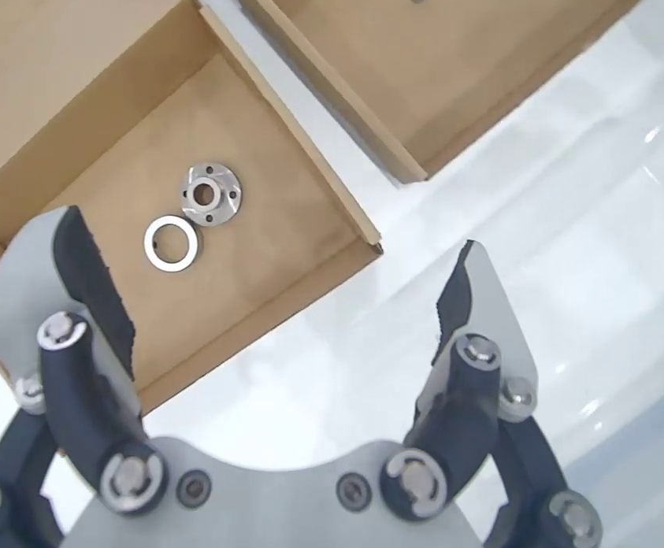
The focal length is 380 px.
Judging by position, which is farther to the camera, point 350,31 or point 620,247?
point 620,247

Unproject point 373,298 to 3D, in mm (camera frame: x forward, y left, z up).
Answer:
(336, -35, -20)

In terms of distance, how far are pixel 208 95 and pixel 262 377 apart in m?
0.257

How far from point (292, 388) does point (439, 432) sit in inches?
11.44

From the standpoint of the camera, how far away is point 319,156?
0.815ft

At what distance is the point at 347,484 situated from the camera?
0.066m

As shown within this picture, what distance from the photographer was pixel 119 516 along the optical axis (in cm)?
5.6

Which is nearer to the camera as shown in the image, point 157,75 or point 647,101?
point 157,75

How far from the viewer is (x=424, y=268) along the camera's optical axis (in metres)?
0.331

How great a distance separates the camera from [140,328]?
0.342 meters

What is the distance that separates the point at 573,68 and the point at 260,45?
0.252 meters

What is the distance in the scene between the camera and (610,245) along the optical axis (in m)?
0.325

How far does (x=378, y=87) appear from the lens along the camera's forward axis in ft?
0.981

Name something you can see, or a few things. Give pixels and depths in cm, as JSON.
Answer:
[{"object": "flange", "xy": [209, 194], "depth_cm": 31.3}]

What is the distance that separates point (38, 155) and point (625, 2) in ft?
1.504

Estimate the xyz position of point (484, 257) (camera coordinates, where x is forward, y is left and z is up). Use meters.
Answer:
(0.115, -0.043, 0.005)

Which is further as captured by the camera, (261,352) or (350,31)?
(261,352)

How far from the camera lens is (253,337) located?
28.3 cm
